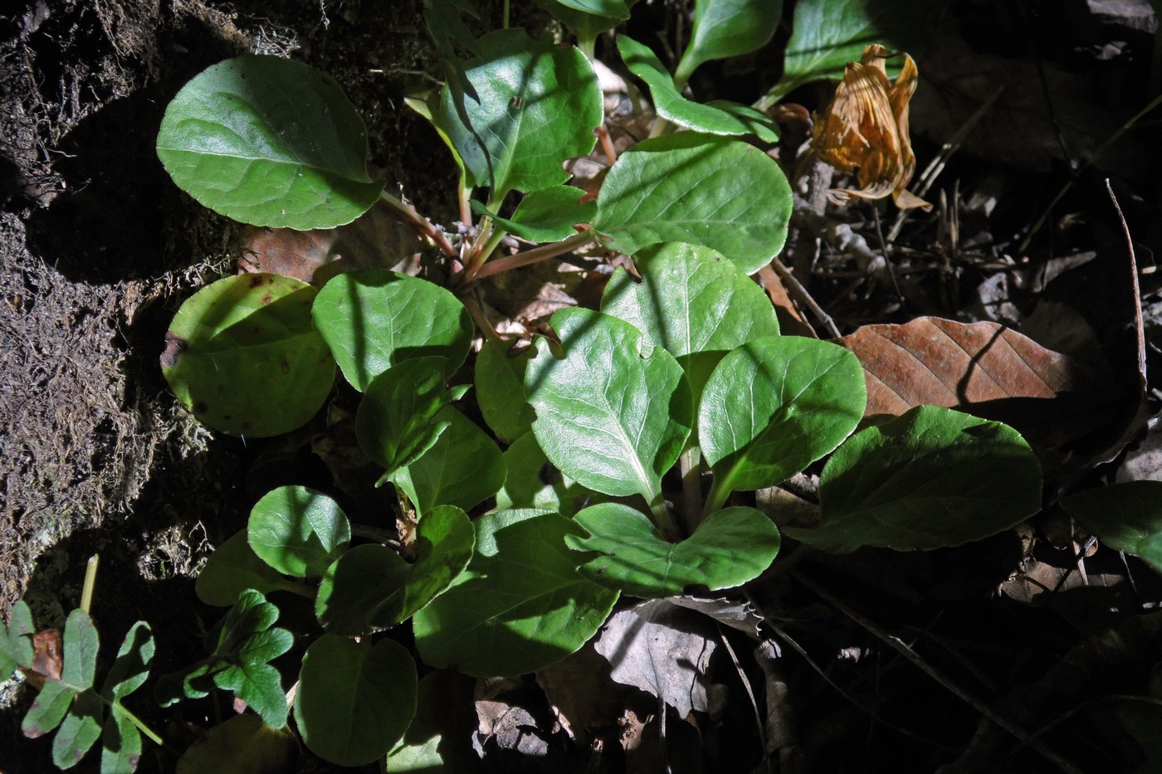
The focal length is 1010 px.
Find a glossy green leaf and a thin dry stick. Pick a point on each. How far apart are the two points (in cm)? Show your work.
Glossy green leaf: pixel (925, 484), depth ≈ 21.5 cm
Thin dry stick: pixel (939, 677), depth ≈ 21.0 cm
Gap in the image plane ≈ 3.9 cm
Depth gap = 21.5 - 21.0 = 0.5 cm
Straight-line distance = √(gap in the image plane² + depth gap²) = √(3.9² + 0.5²) = 3.9 cm
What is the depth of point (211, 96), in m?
0.226
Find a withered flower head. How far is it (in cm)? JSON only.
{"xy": [871, 130], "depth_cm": 27.1}
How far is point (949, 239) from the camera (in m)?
0.297
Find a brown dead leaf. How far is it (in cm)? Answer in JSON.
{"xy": [981, 377], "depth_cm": 24.7}
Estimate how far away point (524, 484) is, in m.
0.238
